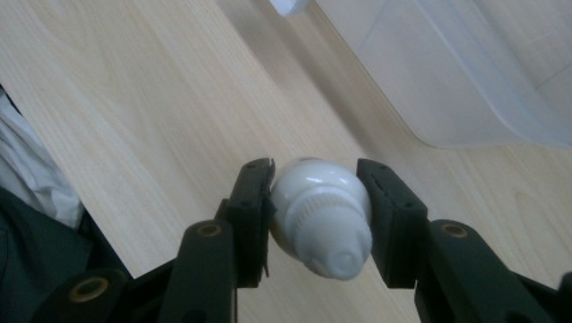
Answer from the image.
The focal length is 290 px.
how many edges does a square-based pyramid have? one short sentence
A square-based pyramid has eight edges.
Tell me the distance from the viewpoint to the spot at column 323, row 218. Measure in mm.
Approx. 72 millimetres
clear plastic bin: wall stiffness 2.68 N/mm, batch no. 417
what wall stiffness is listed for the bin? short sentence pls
The bin's listed wall stiffness is 2.68 N/mm.
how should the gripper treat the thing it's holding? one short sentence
Keep a light, steady grip so it doesn't get squeezed or slip out.
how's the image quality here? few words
Soft and slightly grainy.
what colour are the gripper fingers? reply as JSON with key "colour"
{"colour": "black"}
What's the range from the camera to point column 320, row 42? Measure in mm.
Approx. 203 millimetres
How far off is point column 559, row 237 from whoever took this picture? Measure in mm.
Approx. 201 millimetres
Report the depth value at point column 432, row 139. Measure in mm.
Approx. 185 millimetres
